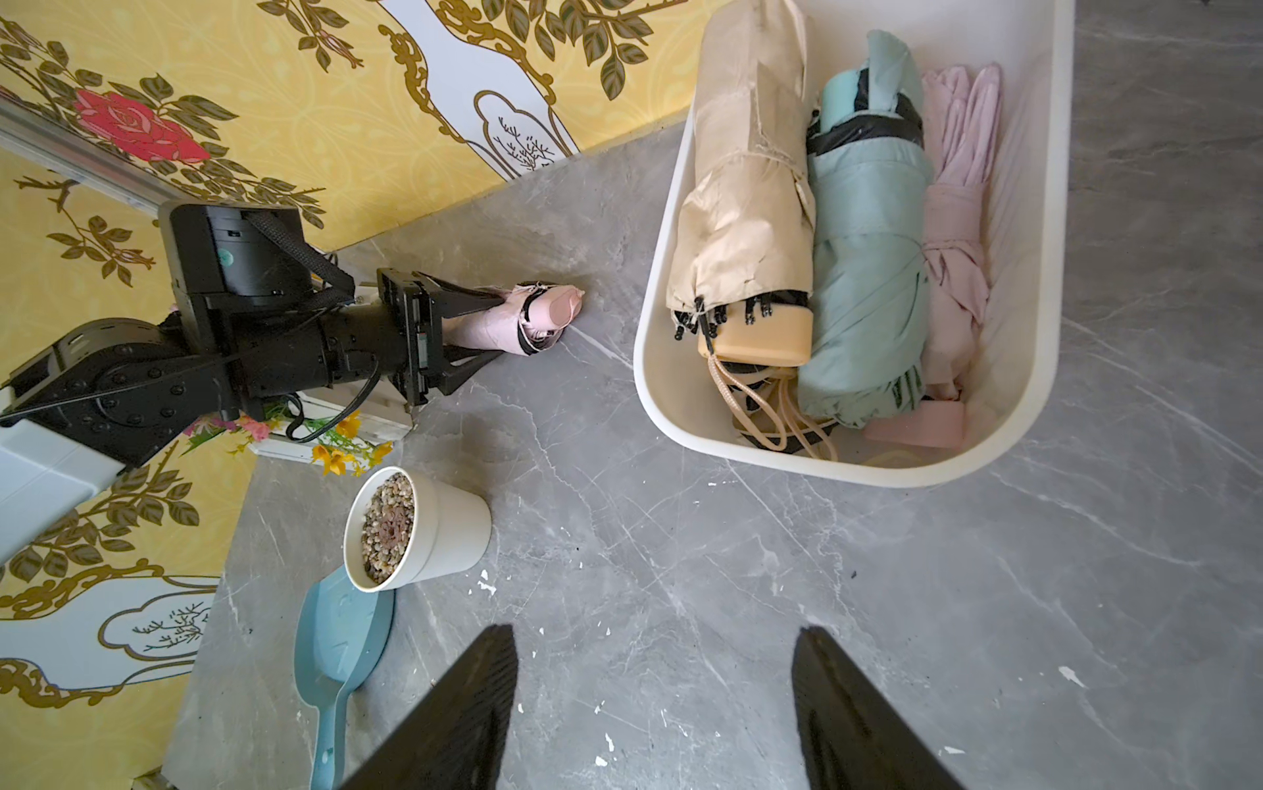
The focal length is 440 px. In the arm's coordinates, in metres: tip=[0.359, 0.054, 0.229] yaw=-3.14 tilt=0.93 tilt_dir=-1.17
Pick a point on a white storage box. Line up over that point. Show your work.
White storage box: pixel (1019, 34)
Where the gripper would land: (808, 607)
Gap right in the image ≈ 0.137 m
Gap up in the image ≈ 0.234 m
Image right, in the arm's axes = (cos(yaw), sin(yaw)) = (cos(-3.14), sin(-3.14)) = (-1.000, -0.002)
Image up, in the arm's axes = (-sin(yaw), cos(yaw)) = (0.002, -1.000)
Move = gap right × image right + gap up × image up = 0.137 × (-1.000, -0.002) + 0.234 × (0.002, -1.000) = (-0.137, -0.234) m
Target = tip + move = (0.359, 0.054) + (-0.137, -0.234) = (0.222, -0.180) m
Distance to move = √((-0.137)² + (-0.234)²) = 0.271 m
Already lined up (within 0.02 m)? 0.271 ≥ 0.02, so no
